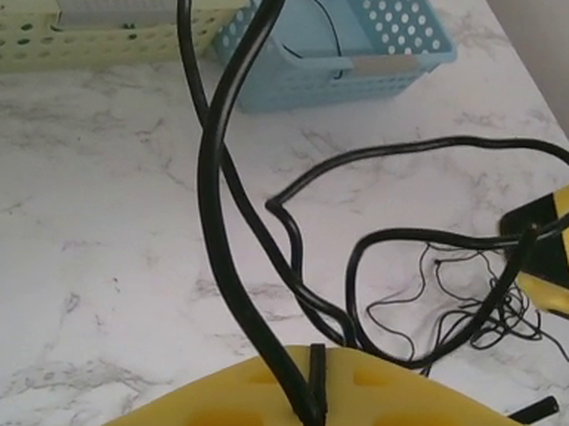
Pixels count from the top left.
[request] Which is farther out, the spot at pixel (259,82) or the spot at pixel (497,31)?
[reply] the spot at pixel (497,31)
[request] Which is closer: the spot at pixel (442,46), the spot at pixel (380,64)?
[reply] the spot at pixel (380,64)
[request] Which lies at the greater depth: the spot at pixel (8,352) or the spot at pixel (386,253)?
[reply] the spot at pixel (386,253)
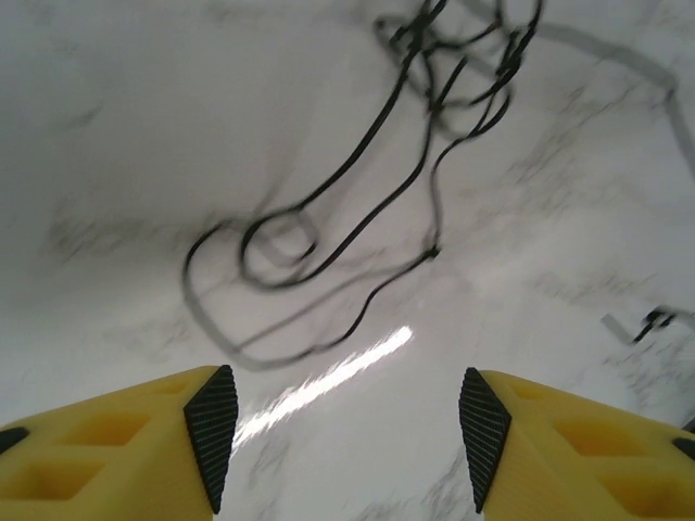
[request] Which is farther out, the spot at pixel (617,249) or the spot at pixel (342,434)?
[reply] the spot at pixel (617,249)
[request] Which is closer: the spot at pixel (243,161), the spot at pixel (529,418)?
[reply] the spot at pixel (529,418)
[request] Which lies at the greater depth: the spot at pixel (85,117) or the spot at pixel (458,180)?
[reply] the spot at pixel (458,180)
